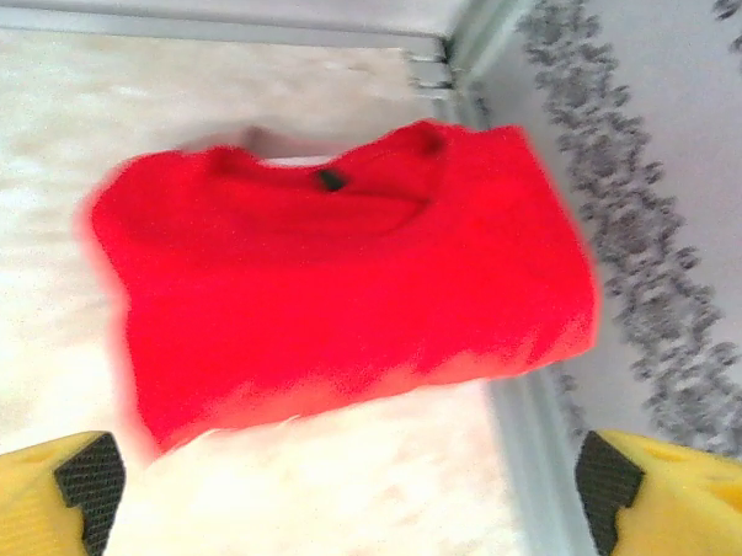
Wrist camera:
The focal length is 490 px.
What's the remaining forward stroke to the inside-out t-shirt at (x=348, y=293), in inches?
6.1 inches or so.
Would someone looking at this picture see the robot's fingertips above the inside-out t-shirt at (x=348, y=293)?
No.
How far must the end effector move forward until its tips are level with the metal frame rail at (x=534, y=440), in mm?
193 millimetres from the fingertips.
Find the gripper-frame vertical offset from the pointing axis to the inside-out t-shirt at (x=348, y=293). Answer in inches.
Move the gripper 1.9 inches down.
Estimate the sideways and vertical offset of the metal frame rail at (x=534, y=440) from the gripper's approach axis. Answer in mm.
It's 136 millimetres right and 190 millimetres down in the gripper's frame.
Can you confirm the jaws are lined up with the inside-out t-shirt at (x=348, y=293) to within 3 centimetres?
no
